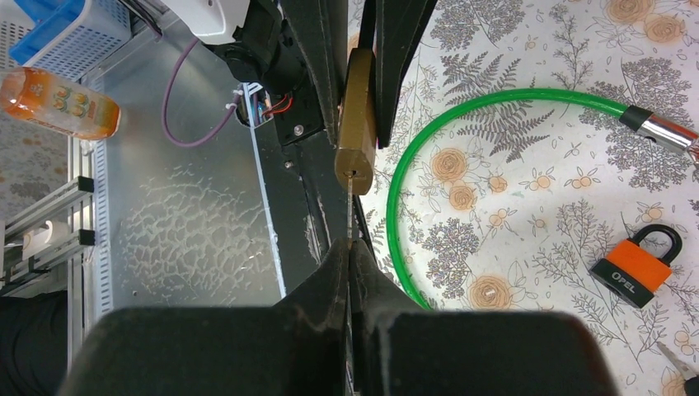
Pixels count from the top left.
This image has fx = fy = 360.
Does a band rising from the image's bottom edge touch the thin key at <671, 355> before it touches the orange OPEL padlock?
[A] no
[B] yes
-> B
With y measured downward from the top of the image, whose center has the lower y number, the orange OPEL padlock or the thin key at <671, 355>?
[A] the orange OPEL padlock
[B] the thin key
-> A
